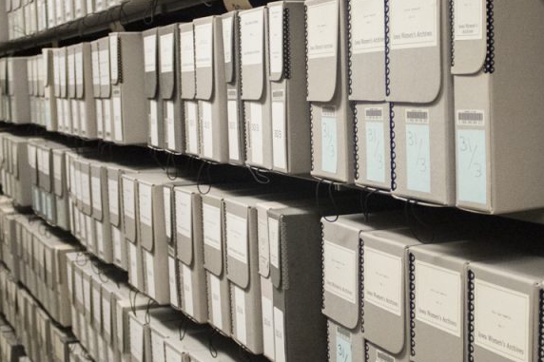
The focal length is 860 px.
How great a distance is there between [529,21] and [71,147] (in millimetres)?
2851

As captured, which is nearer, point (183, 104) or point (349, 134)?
point (349, 134)

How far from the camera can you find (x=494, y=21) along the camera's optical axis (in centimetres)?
97

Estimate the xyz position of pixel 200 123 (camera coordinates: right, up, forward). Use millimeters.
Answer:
(-158, 128, 1961)

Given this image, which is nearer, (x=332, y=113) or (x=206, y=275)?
(x=332, y=113)

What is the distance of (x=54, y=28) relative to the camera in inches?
134

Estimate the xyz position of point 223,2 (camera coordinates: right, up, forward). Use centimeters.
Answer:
(-12, 45, 220)

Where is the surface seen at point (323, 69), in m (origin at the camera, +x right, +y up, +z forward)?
(0.08, 0.18, 1.37)

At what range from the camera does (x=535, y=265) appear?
3.46 feet

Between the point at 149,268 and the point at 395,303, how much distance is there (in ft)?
3.85

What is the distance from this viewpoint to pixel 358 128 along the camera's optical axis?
1.30 meters

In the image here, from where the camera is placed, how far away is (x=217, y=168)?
237 centimetres

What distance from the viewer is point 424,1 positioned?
1077 millimetres

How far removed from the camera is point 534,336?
97 cm

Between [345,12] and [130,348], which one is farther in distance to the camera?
[130,348]

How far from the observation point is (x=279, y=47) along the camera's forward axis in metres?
1.52

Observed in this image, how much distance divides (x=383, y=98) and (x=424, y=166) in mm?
134

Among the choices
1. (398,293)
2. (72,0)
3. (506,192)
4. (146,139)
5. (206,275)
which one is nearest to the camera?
(506,192)

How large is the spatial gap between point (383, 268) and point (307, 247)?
1.05 feet

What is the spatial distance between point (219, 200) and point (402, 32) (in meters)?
0.80

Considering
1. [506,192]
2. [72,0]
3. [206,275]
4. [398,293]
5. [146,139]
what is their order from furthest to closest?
[72,0], [146,139], [206,275], [398,293], [506,192]

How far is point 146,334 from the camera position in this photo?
238cm

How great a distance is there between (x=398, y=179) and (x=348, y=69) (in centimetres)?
22
